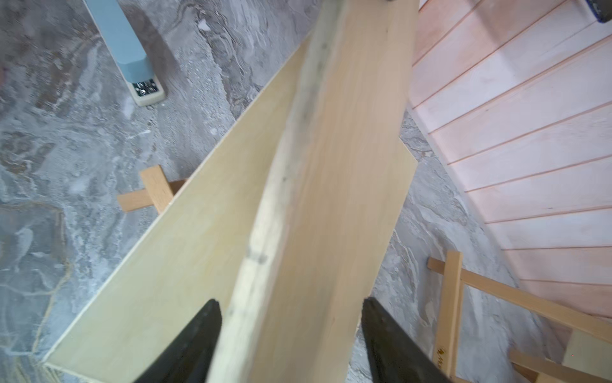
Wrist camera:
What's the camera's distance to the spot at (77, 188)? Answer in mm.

The spot at (77, 188) sits about 258 millimeters away.

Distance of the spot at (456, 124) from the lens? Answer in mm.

Roughly 452 millimeters from the viewpoint.

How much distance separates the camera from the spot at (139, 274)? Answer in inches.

The depth is 8.0 inches.

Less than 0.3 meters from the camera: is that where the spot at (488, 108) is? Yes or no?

No.

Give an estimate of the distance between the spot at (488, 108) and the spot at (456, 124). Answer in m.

Around 0.059 meters, point to point.

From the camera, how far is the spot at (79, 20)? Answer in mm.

The spot at (79, 20) sits about 305 millimeters away.

